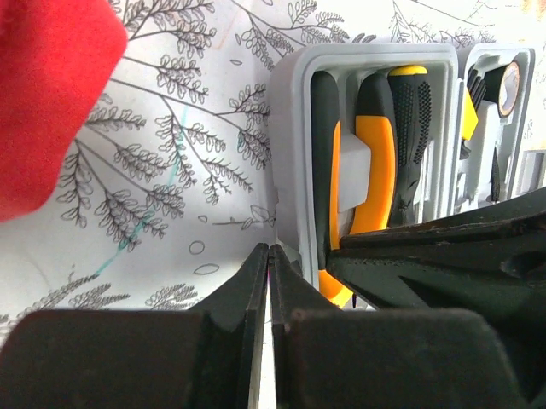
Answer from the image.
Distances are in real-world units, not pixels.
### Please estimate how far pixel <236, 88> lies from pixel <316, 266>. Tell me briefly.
The estimated distance from pixel <316, 266> to pixel <236, 88> is 7.7 cm.

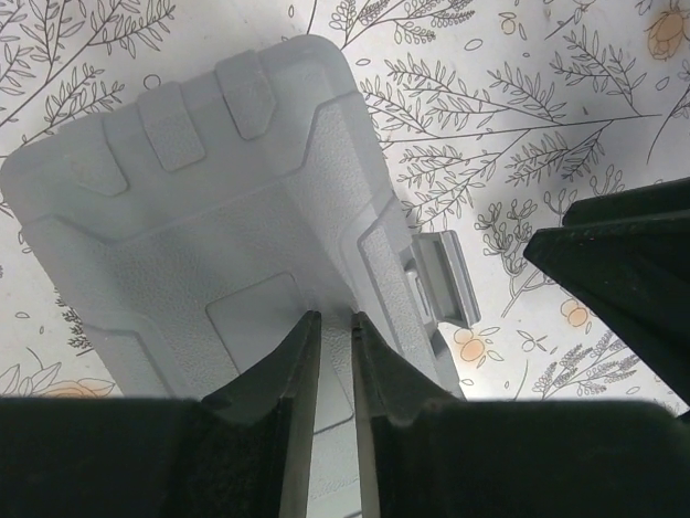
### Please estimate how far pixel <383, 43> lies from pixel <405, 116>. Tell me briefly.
The estimated distance from pixel <405, 116> to pixel <383, 43> is 3.0 cm.

